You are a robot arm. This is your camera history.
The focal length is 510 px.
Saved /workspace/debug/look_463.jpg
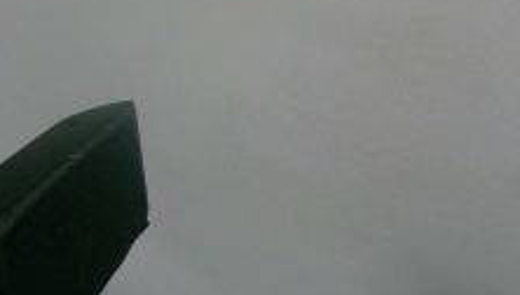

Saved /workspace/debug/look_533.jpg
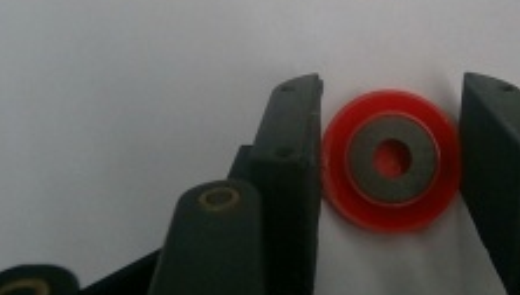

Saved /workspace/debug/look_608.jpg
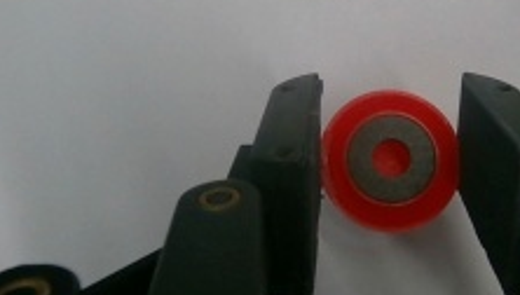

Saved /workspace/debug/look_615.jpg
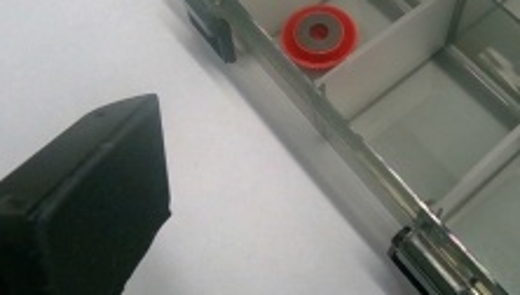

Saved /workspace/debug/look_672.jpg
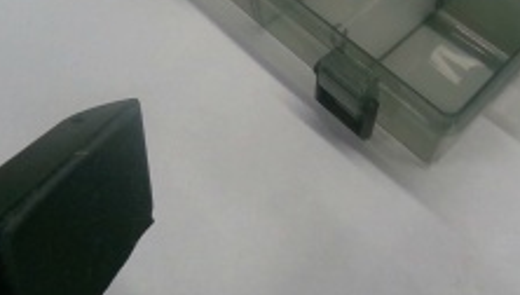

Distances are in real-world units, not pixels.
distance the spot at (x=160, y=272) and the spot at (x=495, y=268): It's about 4.5 inches.
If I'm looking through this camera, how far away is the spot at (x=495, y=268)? Roughly 6.6 inches from the viewpoint.
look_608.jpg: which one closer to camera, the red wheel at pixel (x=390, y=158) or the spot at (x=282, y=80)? The red wheel at pixel (x=390, y=158), I think.
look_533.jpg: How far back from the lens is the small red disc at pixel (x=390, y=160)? Depth: 4.1 inches.
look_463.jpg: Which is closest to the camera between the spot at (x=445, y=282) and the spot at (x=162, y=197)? Pretty sure it's the spot at (x=445, y=282).
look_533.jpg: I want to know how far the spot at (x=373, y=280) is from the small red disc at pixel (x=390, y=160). Around 1.0 inches.
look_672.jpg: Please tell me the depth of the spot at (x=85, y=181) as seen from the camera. It's about 3.0 inches away.
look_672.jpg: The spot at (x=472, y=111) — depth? Depth: 6.0 inches.
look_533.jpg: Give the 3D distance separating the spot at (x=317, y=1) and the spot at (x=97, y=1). About 2.1 inches.
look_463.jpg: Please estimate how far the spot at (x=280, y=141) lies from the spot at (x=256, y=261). Best guess: 1.6 inches.
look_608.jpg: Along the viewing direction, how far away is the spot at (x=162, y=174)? Close to 5.6 inches.
